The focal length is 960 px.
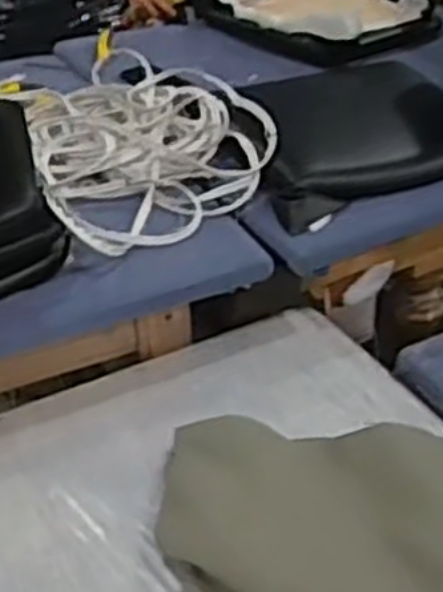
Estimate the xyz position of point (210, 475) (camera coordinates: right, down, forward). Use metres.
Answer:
(-0.012, 0.215, 1.167)

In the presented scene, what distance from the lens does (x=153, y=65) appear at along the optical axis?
1869mm

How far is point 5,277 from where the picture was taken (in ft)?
4.355

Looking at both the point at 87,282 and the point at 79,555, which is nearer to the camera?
the point at 79,555

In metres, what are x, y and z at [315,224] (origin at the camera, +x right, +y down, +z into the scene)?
(0.148, -0.113, 1.480)

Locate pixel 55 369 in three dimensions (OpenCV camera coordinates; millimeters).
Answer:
(-240, 105, 1416)

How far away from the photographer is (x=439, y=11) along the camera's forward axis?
2150 millimetres

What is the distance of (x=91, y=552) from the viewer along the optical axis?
3.766 feet

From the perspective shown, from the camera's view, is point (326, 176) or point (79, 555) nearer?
point (79, 555)

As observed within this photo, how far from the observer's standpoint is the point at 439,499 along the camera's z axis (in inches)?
44.46

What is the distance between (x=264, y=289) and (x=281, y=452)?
123.4cm

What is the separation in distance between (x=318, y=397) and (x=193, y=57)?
0.887 meters

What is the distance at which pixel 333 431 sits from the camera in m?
1.297

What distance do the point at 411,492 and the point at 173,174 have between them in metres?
0.683

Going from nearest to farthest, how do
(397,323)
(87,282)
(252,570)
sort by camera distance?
(252,570) < (87,282) < (397,323)

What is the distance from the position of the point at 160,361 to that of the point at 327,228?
33.1 cm

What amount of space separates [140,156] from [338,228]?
36.9cm

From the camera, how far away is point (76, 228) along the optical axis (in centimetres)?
136.8

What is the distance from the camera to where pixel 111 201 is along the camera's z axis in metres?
1.512

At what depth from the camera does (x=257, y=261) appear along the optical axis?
1379 millimetres

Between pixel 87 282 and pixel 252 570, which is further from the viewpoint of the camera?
pixel 87 282

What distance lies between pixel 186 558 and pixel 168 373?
1.184 feet

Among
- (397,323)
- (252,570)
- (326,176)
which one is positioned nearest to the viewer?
(252,570)
